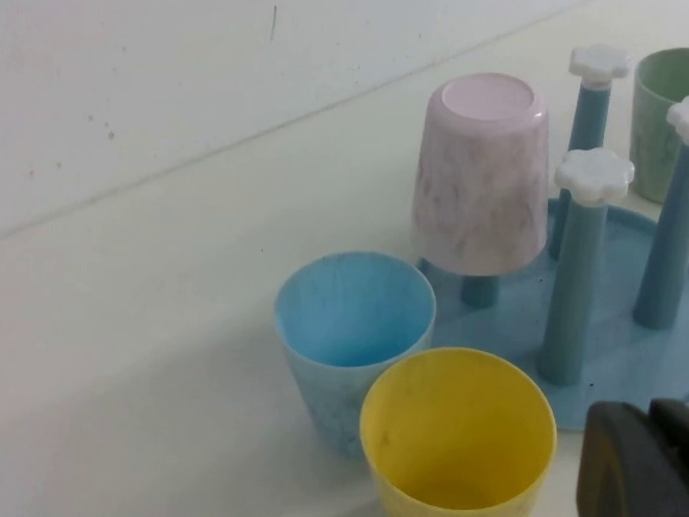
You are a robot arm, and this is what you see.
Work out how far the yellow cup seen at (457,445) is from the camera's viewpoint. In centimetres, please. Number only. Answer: 35
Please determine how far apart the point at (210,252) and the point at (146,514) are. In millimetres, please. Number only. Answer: 202
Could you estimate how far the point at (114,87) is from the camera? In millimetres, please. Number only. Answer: 535
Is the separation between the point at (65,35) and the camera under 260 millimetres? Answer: No
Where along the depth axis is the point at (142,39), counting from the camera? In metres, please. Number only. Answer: 0.53
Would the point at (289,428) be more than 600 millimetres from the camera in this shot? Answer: No
